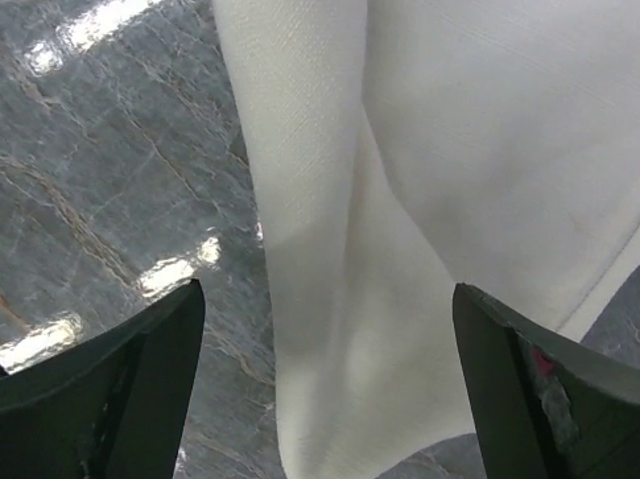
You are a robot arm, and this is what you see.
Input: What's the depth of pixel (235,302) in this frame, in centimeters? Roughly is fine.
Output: 19
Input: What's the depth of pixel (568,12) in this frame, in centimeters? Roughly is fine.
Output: 15
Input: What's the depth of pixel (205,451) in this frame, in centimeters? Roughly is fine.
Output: 21
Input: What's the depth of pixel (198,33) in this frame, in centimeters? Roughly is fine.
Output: 16
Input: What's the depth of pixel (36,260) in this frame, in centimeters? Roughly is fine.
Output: 18
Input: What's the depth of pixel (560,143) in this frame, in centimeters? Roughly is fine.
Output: 16
